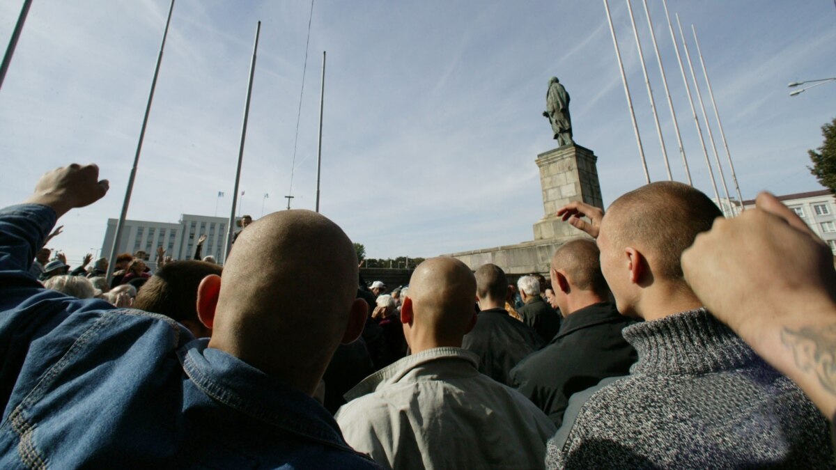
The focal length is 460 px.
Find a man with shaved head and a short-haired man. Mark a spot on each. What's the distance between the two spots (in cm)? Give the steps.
Man with shaved head: at (576, 335), depth ≈ 144.8 cm
Short-haired man: at (442, 390), depth ≈ 106.8 cm
Difference across the image ≈ 45.0 cm
Depth difference = 144.8 − 106.8 = 38.0 cm
Distance = √(difference across the image² + depth difference²) = √(45.0² + 38.0²) = 58.9 cm
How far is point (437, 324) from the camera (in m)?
1.267
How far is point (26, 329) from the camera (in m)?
0.715
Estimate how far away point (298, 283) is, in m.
0.727
